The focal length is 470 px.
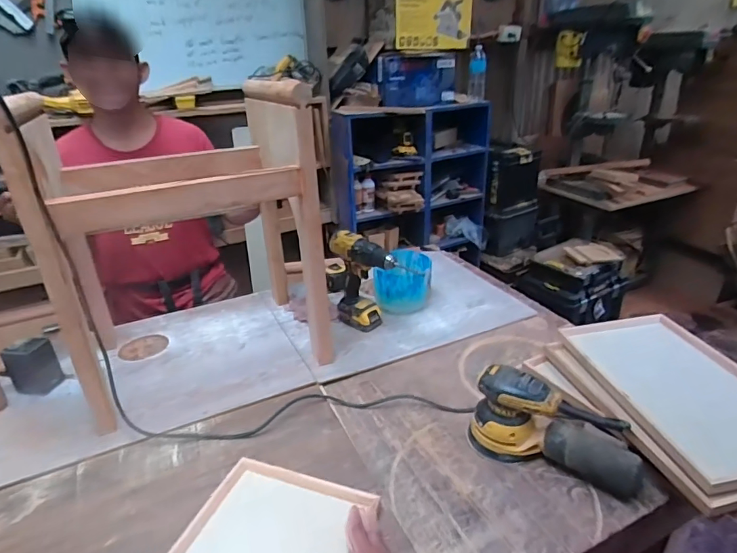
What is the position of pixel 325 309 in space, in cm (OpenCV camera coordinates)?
(-8.8, 6.7, 95.5)

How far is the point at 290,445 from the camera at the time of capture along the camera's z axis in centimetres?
81.3

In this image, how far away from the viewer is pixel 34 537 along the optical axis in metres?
0.690

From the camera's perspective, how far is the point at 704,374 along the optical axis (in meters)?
0.868

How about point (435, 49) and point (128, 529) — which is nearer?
point (128, 529)

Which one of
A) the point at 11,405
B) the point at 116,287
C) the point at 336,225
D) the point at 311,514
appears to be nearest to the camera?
the point at 311,514

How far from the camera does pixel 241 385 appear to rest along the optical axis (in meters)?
0.963

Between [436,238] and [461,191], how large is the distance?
0.978 feet

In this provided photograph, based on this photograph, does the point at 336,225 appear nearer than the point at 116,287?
No

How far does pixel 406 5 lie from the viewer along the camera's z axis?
2.006m

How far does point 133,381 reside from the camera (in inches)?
40.24

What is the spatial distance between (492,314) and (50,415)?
0.988 metres

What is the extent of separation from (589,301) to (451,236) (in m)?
0.818

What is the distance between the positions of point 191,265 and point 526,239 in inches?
79.96

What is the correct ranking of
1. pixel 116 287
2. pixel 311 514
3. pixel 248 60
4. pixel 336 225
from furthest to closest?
pixel 336 225, pixel 248 60, pixel 116 287, pixel 311 514

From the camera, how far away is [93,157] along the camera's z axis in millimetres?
1209

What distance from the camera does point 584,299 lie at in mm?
2486

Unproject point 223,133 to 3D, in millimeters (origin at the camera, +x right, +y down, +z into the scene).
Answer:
(-629, -621, 2032)

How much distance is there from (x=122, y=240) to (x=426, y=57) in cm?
161.0

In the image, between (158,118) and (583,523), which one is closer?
(583,523)

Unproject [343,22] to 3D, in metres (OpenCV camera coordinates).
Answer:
(-0.113, -1.130, 2.085)

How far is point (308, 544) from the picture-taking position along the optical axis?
0.652 meters

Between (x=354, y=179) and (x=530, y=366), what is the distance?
1.465 m
